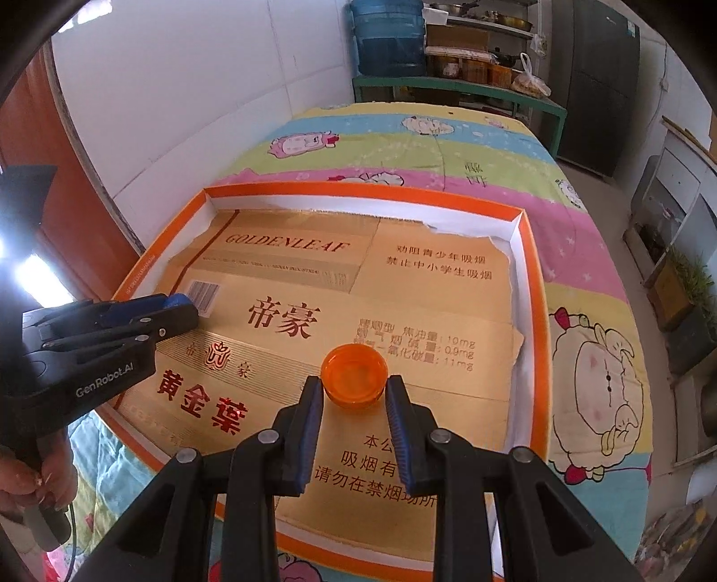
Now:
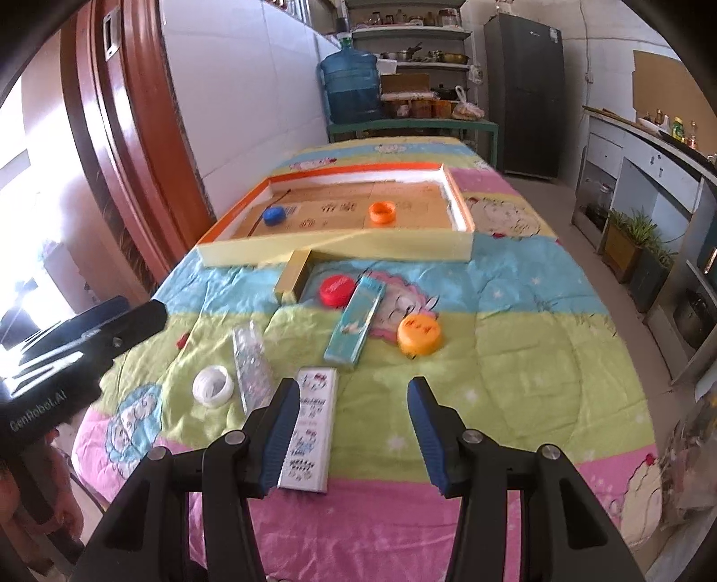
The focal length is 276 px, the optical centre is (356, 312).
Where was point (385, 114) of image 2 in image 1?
[428, 71]
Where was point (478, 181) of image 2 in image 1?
[570, 245]
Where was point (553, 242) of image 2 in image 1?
[642, 470]
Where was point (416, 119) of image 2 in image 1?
[467, 83]
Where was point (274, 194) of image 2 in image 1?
[213, 218]
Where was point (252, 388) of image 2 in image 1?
out of view
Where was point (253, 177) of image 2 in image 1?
[215, 163]
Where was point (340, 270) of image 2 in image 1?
hidden
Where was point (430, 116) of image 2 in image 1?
[484, 82]
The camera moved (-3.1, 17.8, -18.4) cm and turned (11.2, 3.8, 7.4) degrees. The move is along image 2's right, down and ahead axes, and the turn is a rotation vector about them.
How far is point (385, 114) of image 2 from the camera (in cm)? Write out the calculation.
Same point in image 1: (428, 71)
Lens distortion: too large to triangulate
Depth by eye: about 107.6 cm
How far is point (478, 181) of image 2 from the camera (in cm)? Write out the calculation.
Same point in image 1: (570, 245)
Lens distortion: too large to triangulate
Depth by eye: about 39.7 cm
